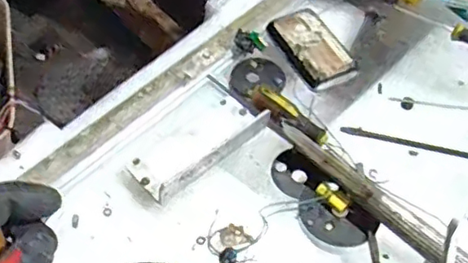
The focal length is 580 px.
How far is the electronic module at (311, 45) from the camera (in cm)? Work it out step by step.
Edges: (285, 14), (340, 83)
Physical size: about 9.3 cm
Apparent size = sqrt((340 - 285)^2 + (83 - 14)^2) = 88 px
Distance from the camera = focal length * physical size / apparent size = 580 * 9.3 / 88 = 61.3 cm
